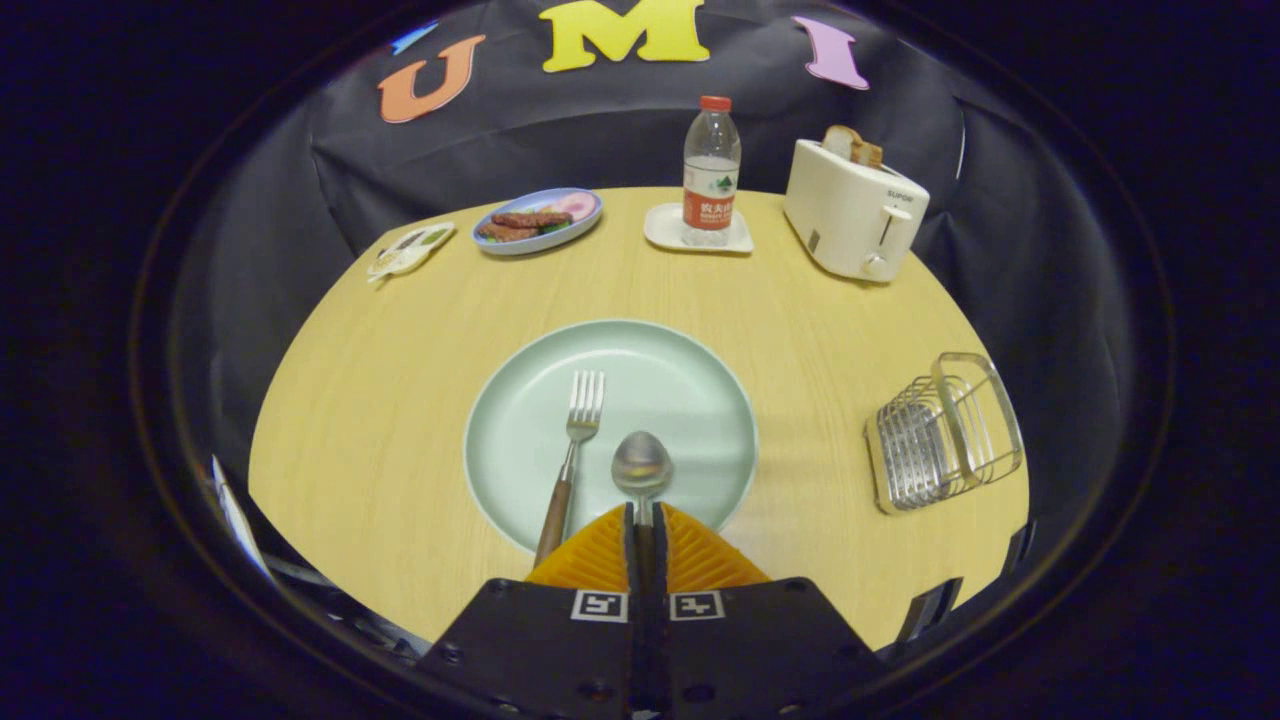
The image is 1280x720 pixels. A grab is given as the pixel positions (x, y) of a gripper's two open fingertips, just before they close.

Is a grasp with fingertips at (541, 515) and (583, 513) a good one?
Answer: Yes

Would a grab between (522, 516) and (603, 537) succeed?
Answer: Yes

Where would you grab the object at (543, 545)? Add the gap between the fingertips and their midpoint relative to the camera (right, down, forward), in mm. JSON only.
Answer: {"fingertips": [[544, 491], [589, 497]], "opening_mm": 32, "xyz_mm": [-56, 100, 198]}

